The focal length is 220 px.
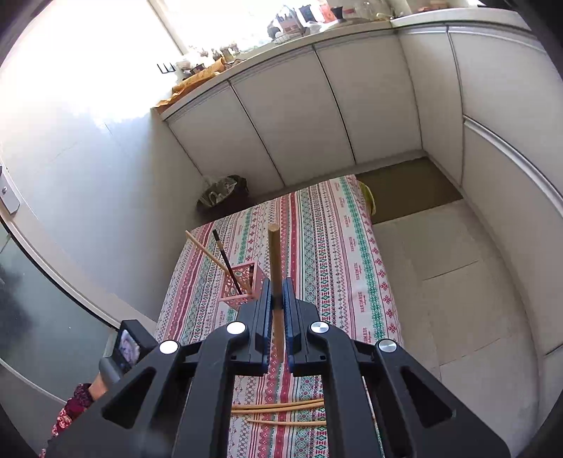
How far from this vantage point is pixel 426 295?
1.828ft

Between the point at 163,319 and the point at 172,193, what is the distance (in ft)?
1.913

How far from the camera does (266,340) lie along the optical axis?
7.3 cm

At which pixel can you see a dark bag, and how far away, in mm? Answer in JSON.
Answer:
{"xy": [219, 189], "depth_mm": 1087}

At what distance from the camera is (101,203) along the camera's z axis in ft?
1.778

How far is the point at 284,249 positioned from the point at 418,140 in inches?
37.57

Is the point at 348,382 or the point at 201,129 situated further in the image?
the point at 201,129

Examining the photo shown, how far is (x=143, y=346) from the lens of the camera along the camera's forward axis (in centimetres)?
23.0

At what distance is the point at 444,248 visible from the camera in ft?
2.039

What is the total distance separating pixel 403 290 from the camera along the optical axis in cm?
61.4

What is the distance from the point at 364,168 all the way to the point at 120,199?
1136 mm

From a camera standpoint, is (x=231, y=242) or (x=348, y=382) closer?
(x=348, y=382)

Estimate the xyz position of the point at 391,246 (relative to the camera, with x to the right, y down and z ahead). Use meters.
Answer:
(0.431, 0.049, 0.745)

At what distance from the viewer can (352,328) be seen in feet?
1.073

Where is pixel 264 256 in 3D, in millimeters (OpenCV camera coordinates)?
(-35, 57, 543)

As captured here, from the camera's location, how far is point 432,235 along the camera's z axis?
0.678 meters

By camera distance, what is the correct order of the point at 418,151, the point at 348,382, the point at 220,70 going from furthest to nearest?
the point at 418,151
the point at 220,70
the point at 348,382

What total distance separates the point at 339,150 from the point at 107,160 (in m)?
1.026

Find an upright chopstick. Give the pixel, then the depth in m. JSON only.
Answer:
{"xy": [274, 254], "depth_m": 0.095}

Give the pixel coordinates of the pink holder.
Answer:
[243,285]
